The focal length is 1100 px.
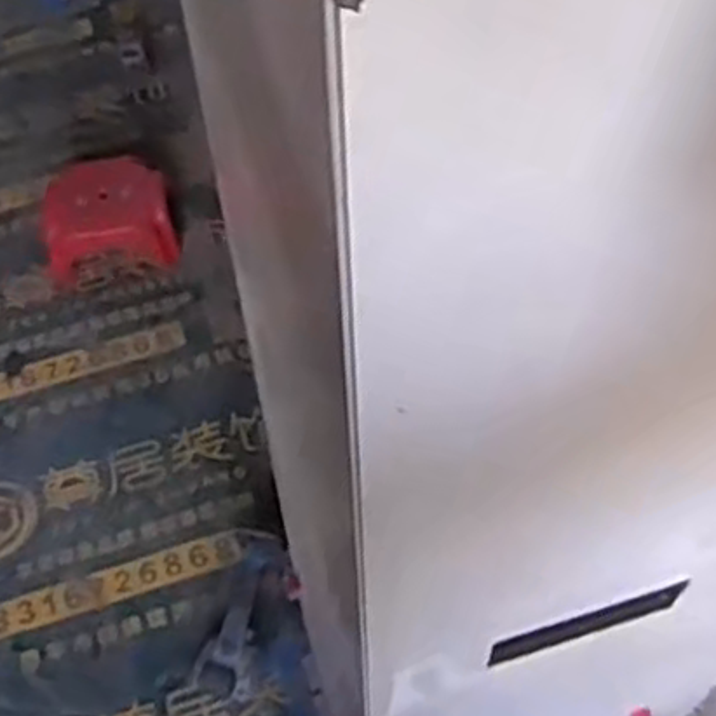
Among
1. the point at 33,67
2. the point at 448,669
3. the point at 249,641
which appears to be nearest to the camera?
the point at 448,669

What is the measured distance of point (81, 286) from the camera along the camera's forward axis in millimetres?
2246

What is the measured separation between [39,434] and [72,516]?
0.19m

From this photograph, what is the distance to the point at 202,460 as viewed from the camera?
2.08 meters

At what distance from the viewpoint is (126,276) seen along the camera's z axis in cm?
225.4

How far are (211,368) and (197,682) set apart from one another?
2.089ft

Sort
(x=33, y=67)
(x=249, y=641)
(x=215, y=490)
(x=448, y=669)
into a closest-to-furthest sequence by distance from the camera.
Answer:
(x=448, y=669) < (x=249, y=641) < (x=215, y=490) < (x=33, y=67)

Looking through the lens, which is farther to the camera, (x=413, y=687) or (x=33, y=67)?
(x=33, y=67)

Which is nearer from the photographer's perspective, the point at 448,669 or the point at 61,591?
the point at 448,669

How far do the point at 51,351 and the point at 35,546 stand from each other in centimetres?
41.3

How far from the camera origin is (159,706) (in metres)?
1.83

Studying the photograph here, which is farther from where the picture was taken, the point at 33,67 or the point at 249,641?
the point at 33,67

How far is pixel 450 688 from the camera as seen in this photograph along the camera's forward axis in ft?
2.93

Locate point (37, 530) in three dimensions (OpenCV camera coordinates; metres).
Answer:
(-0.584, 0.314, 1.980)

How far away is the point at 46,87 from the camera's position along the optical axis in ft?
8.56

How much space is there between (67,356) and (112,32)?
37.56 inches

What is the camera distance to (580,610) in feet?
2.76

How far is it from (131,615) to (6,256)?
82.3 centimetres

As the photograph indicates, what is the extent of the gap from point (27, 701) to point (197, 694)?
0.951 feet

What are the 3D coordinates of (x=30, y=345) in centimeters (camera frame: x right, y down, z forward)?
(-66.0, -2.4, 217.9)

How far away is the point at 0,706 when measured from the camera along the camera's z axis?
5.968 ft

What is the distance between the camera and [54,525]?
1.99 m

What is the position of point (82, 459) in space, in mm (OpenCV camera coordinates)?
(-521, 191, 2056)
